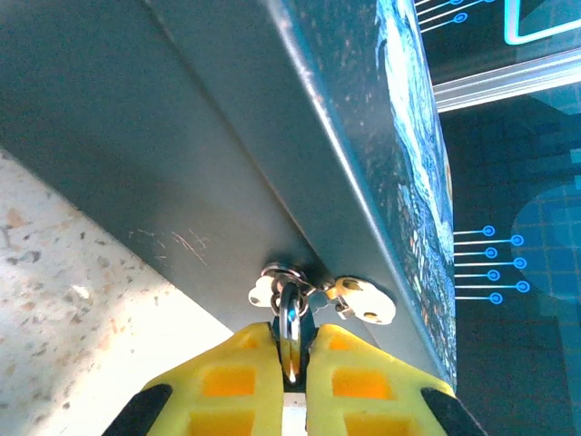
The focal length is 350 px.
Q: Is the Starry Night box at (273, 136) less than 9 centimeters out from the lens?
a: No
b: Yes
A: b
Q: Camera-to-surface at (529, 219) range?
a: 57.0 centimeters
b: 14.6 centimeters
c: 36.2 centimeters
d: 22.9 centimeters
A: a
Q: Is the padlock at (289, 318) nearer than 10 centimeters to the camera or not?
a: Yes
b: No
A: a
